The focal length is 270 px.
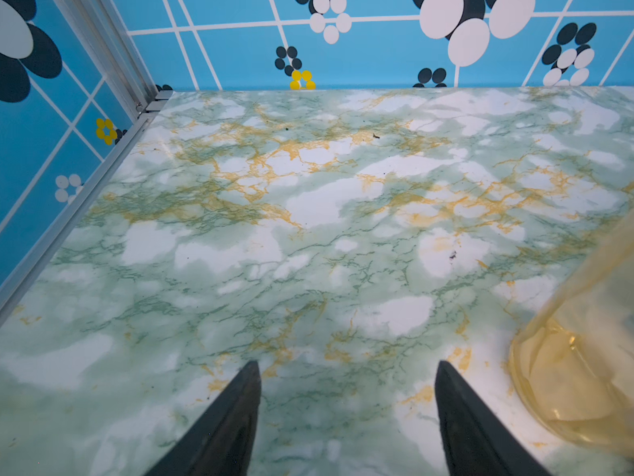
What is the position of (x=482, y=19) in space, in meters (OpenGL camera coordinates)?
(0.218, 0.268, -0.317)

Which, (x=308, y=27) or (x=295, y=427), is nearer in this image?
(x=295, y=427)

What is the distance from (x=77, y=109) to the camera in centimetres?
34.4

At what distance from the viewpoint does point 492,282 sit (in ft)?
0.617

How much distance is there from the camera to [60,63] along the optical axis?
12.75 inches

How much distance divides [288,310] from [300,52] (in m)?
0.336

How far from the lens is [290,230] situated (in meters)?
0.233

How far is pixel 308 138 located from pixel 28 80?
0.284 m

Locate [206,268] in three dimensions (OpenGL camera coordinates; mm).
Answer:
(-83, -21, -220)

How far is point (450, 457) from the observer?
0.261 ft

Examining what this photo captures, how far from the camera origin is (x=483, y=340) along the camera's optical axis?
169 mm

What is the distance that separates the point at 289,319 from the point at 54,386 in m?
0.141

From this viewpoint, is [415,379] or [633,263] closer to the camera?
[633,263]

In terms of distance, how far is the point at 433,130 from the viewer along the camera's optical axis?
0.957ft

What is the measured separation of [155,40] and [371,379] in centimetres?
46.1

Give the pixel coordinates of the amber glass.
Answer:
(611,330)

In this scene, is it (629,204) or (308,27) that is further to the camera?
(308,27)

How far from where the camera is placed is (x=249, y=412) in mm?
86
